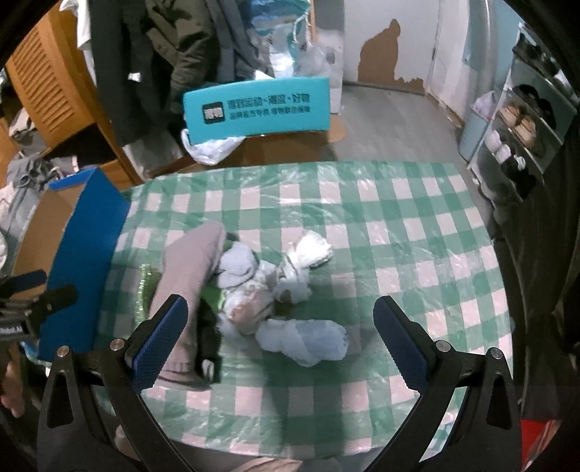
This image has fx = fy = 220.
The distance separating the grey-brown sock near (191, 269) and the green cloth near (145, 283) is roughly 5.6 centimetres.
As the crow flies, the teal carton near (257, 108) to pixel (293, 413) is 54.8 centimetres.
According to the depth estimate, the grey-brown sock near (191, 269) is 20.8 centimetres from the camera.
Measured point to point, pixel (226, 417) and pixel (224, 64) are 64.8 centimetres apart.
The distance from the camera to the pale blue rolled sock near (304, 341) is 19.2 centimetres.
